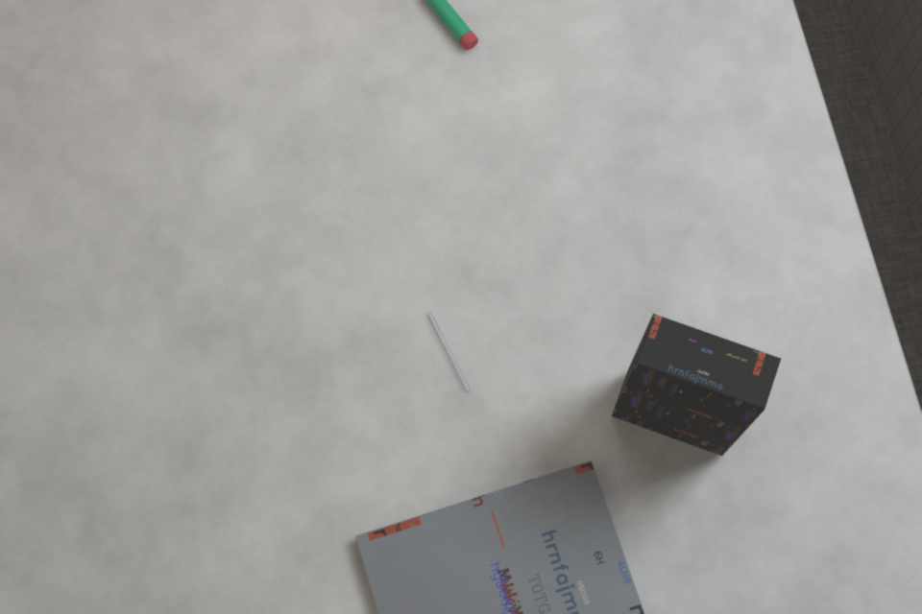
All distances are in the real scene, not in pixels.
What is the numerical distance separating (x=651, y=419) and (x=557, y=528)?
0.114 meters

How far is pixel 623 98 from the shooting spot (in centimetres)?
134.2

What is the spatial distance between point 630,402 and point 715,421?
0.072m

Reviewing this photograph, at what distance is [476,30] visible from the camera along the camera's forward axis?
1359 millimetres

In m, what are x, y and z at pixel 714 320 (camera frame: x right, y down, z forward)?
(0.211, 0.012, 1.287)

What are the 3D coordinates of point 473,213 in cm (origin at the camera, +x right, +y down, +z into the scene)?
(1.0, -8.0, 131.3)

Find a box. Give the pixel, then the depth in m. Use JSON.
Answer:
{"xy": [694, 386], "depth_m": 1.087}

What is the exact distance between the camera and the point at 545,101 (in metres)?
1.341

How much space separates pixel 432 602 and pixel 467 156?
38.1 centimetres

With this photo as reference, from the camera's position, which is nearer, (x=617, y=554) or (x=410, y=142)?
(x=617, y=554)

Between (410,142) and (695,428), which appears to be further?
(410,142)

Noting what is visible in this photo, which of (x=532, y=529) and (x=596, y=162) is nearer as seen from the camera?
(x=532, y=529)

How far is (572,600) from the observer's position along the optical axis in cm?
121.2

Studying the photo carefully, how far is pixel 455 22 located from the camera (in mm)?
1345

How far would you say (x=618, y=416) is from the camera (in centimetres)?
125.8

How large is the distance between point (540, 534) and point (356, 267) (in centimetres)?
27.3

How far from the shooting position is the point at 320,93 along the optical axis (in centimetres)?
134.3

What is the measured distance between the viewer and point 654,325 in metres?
1.095
